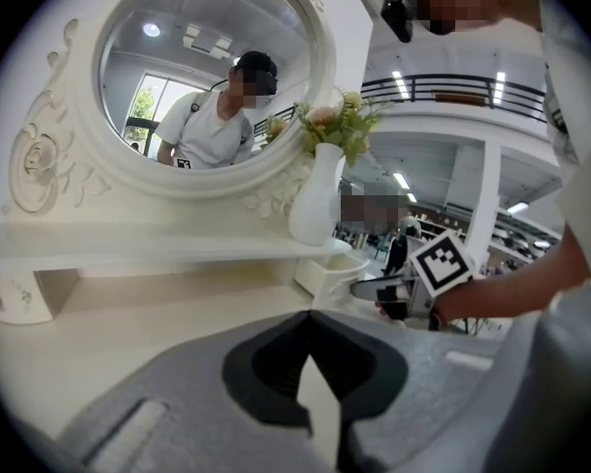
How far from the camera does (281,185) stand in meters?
0.35

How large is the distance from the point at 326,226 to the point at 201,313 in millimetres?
270

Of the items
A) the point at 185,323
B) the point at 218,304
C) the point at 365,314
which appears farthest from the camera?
the point at 365,314

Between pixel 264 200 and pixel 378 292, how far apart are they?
0.29 meters

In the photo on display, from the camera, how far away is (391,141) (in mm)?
2407

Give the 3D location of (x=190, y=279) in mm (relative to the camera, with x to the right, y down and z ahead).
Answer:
(-200, 81, 253)

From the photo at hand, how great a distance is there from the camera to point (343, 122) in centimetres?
26.6

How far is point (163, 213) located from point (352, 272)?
13.93 inches

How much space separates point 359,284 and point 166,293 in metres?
0.33

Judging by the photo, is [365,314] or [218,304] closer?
[218,304]

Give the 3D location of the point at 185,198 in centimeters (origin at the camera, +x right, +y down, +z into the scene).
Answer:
(-19.3, -6.6, 23.1)

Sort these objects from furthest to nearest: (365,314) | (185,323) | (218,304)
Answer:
(365,314) → (218,304) → (185,323)

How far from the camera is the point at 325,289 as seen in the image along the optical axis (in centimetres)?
24.9

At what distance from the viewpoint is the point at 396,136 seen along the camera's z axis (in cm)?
211.8

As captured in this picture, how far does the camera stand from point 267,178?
306 mm

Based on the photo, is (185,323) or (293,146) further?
(293,146)

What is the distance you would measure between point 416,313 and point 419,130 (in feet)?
9.68

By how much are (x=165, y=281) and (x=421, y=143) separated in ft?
11.68

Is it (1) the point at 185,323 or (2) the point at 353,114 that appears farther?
(2) the point at 353,114

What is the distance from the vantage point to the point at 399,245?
7.004 feet

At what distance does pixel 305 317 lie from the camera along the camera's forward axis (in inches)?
3.68

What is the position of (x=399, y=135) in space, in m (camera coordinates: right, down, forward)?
(1.812, -1.788, 2.044)

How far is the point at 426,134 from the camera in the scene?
5.419ft
